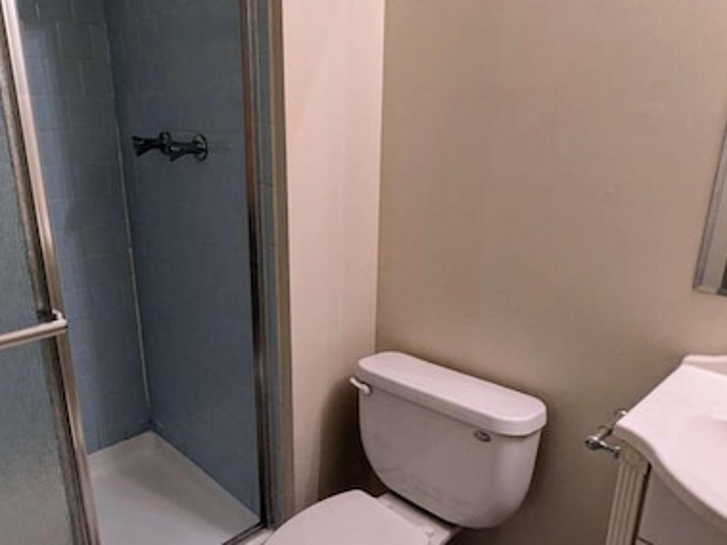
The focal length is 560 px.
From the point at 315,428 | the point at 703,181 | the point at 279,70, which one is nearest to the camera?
the point at 703,181

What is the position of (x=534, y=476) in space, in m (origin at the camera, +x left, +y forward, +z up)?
(-0.42, 1.41, -0.51)

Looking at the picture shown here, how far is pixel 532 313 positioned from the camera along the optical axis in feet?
4.39

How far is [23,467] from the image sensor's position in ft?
3.59

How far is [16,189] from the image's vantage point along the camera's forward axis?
0.98 m

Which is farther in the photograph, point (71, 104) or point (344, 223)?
point (71, 104)

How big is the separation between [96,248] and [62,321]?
995 mm

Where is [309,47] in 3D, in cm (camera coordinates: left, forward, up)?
(13, 130, 52)

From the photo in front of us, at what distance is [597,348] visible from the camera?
1.26m

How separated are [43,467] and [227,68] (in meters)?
1.07

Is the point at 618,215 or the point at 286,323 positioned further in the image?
the point at 286,323

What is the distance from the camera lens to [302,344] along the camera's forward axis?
4.81ft

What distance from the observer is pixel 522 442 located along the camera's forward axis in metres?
1.27

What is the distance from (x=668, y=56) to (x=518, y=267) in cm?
49

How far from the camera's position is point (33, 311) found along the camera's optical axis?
104 centimetres

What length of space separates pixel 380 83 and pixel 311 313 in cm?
63

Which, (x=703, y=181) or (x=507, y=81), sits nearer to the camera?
(x=703, y=181)

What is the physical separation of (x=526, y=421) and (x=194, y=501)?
1245 millimetres

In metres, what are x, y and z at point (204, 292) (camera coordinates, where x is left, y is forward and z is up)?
(0.52, 1.76, -0.07)

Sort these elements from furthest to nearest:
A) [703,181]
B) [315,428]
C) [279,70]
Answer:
[315,428] → [279,70] → [703,181]

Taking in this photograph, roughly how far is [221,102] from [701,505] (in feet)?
4.49

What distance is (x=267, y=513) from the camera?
5.42ft

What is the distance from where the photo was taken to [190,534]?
1.74m
